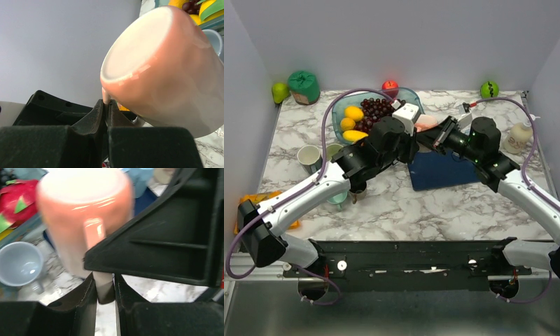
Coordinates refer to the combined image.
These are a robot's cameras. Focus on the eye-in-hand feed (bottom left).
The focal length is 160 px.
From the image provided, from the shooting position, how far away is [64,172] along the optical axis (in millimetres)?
140

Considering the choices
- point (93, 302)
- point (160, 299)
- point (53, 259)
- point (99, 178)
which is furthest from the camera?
point (160, 299)

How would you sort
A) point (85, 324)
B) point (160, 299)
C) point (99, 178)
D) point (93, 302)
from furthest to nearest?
point (160, 299)
point (99, 178)
point (93, 302)
point (85, 324)

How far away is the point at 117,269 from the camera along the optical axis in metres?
0.11

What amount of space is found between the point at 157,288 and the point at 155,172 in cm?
38.3

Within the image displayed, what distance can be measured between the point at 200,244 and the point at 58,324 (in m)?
0.09

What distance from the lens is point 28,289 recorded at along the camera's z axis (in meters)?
0.37

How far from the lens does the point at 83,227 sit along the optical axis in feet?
0.39

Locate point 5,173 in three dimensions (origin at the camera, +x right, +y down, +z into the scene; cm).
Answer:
(-25.9, -19.2, 38.4)

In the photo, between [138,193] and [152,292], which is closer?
[152,292]

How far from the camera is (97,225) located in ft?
0.37

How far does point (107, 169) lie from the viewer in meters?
0.15

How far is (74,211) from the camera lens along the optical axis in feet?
0.36

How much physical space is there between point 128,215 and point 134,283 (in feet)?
1.05

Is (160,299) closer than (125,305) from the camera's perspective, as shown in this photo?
No

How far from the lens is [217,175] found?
9.3cm

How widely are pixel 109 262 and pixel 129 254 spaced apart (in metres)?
0.01

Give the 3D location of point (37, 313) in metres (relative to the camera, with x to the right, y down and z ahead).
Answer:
(-0.017, 0.014, 0.035)

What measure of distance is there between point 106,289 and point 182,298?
1.327 feet

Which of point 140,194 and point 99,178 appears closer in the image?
point 99,178

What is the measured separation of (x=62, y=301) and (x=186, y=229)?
0.293 feet

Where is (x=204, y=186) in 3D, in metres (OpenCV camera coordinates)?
(0.056, -0.040, 0.094)

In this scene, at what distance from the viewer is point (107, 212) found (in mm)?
117
